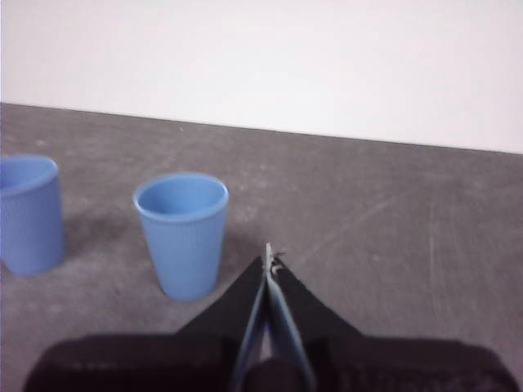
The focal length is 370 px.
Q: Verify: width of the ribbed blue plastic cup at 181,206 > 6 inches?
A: No.
